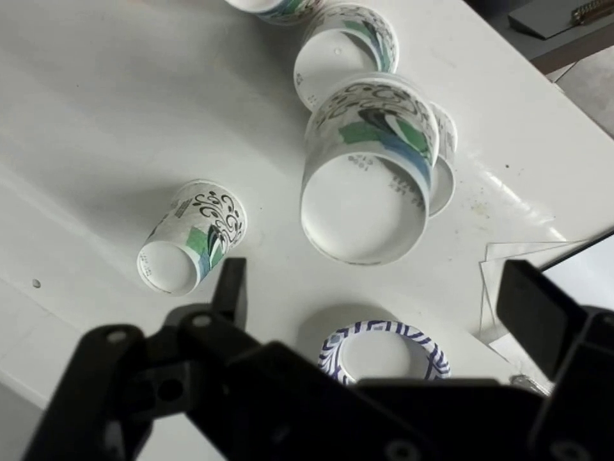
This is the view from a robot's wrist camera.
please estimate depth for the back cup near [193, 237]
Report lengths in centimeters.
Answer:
Estimated at 42.0 centimeters.
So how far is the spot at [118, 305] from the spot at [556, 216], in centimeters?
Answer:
My estimate is 51.2 centimeters.
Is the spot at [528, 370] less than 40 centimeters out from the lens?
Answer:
No
